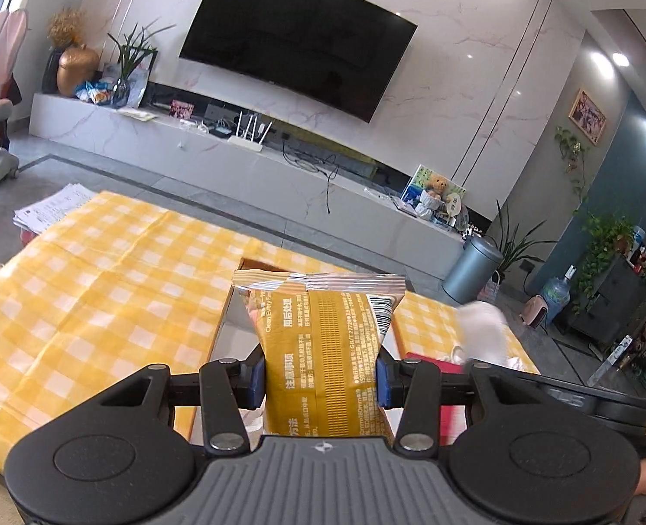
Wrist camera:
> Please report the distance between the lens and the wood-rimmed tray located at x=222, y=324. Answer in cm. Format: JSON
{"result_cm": 41}
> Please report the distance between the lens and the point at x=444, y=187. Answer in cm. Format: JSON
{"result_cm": 192}
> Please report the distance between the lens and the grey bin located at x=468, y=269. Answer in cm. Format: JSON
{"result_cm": 179}
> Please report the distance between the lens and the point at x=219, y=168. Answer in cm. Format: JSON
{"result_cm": 162}
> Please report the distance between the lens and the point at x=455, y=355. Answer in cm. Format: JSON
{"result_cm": 50}
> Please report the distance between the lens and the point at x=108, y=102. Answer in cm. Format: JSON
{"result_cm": 143}
